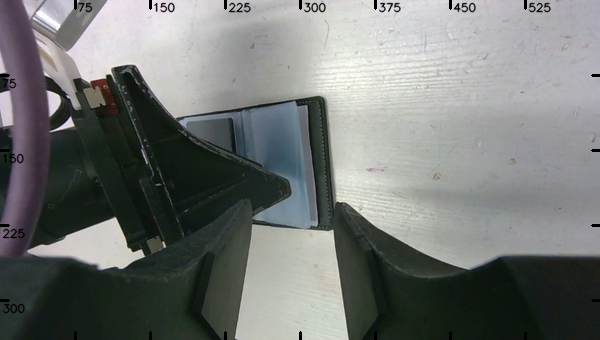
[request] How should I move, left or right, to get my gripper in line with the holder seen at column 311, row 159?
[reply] Right.
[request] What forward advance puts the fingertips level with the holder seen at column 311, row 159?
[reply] Around 77 mm.
